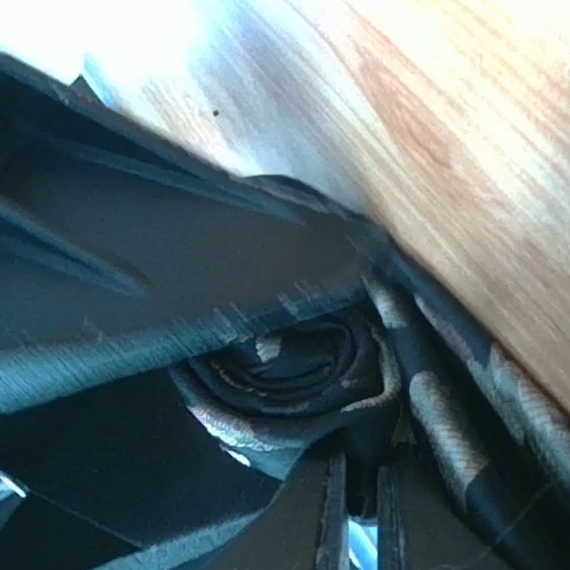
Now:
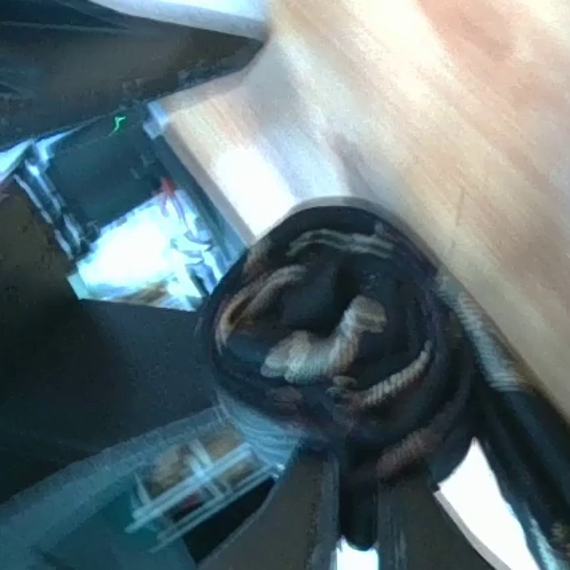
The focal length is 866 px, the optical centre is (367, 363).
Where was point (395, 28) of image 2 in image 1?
[356, 124]
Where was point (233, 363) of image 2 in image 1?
moved
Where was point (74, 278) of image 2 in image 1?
hidden
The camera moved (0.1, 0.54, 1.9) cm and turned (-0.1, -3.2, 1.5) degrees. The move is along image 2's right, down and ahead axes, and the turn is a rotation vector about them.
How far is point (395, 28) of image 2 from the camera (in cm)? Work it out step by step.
Same point in image 1: (356, 124)
Lens distortion: small
With the camera's turn undone = (356, 124) rotated by (0.1, 3.2, -1.5) degrees = (398, 122)
Disparity in y = 122 - 28 = 94 px
Pixels from centre = 122 - 363 = -241 px
Depth = (focal length · move down - pixels from centre · move ahead) / disparity = (866 · 0.54 - (-241) · 1.9) / 94 = (467.64 - (-457.9)) / 94 = 925.54 / 94 = 9.8 cm
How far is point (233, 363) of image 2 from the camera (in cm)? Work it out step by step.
Same point in image 1: it moved, so can't triangulate
Depth ≈ 14.2 cm
